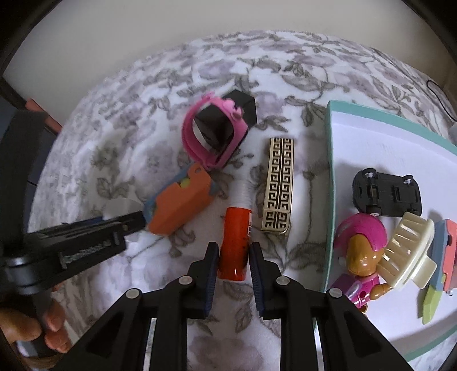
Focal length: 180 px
1. Farther one, the teal-rimmed tray at (334, 183) or the key-patterned clip at (278, 193)?
The key-patterned clip
2. Let me know the depth of the orange-blue toy at (183, 204). No need to be exact.
0.14 m
3. Find the true width of the key-patterned clip at (278, 193). No need to be exact.
0.02 m
4. How far off is the orange glue stick at (236, 245) from whoever took this picture? No need to be exact.
0.11 m
5. Estimate, in the real 3D scene, the distance from the teal-rimmed tray at (334, 183) to the orange-blue toy at (183, 204). No need to be exact.
0.11 m
